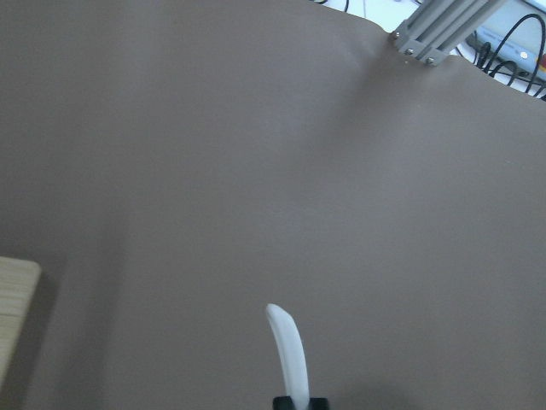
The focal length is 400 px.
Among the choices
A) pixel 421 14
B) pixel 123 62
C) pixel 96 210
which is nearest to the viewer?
pixel 96 210

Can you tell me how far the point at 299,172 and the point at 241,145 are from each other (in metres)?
0.059

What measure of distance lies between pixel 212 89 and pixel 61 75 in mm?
120

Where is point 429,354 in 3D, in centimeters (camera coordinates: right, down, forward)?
(13.7, 12.9, 34.8)

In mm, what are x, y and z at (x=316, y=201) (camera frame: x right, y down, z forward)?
(39, -6, 360)

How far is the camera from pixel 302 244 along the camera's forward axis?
337 mm

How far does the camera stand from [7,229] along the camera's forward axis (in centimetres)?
25.4

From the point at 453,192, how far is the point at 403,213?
0.270 ft

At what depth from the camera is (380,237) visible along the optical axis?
37.3 centimetres

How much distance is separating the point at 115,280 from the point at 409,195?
11.42 inches

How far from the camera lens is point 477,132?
19.52 inches

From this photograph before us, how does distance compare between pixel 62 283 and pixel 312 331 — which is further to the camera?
pixel 312 331

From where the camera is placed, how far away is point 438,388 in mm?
339

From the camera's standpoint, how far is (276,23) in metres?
0.423

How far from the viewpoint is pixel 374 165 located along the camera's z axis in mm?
404

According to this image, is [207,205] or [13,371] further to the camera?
[207,205]

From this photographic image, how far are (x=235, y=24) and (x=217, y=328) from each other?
0.963 feet

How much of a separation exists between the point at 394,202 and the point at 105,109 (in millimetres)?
276

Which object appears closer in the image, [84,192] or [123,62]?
[84,192]

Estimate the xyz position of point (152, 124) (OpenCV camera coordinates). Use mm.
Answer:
(-98, -67, 322)

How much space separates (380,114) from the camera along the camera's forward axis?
1.430 feet

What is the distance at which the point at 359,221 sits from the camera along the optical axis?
37.1 centimetres

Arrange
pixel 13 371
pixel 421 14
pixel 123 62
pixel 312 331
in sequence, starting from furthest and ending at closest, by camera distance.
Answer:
pixel 421 14, pixel 123 62, pixel 312 331, pixel 13 371
